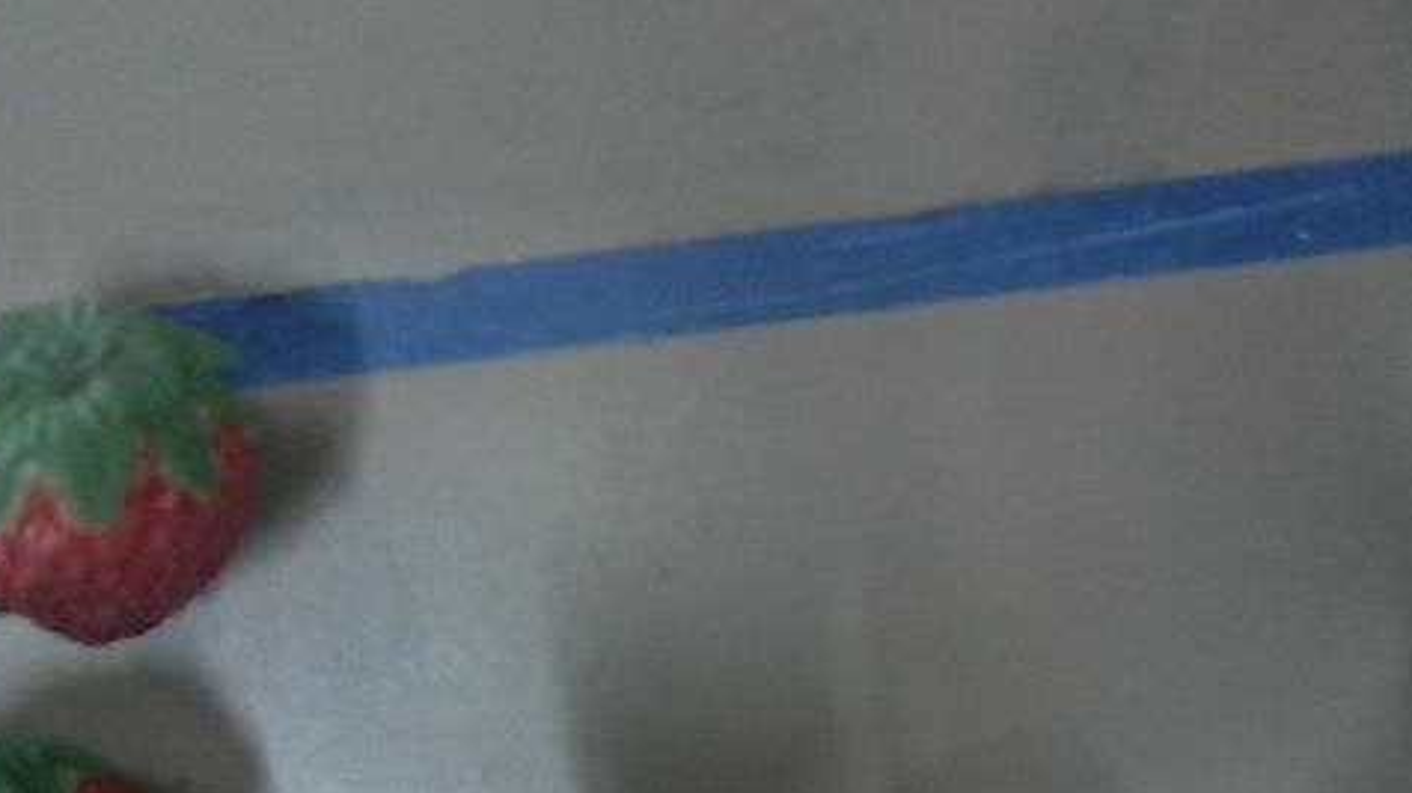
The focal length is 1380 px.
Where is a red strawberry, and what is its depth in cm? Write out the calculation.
Pixel: (72, 446)
Edges: (20, 609), (135, 312)
Size in pixels = √((135 - 20)² + (609 - 312)²) = 318 px
True size ≈ 3.1 cm
Distance from the camera = focal length × true size / size in pixels = 1380 × 3.1 / 318 = 13.5 cm
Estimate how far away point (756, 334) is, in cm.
15.2
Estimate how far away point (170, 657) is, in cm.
15.8
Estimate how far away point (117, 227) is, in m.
0.15
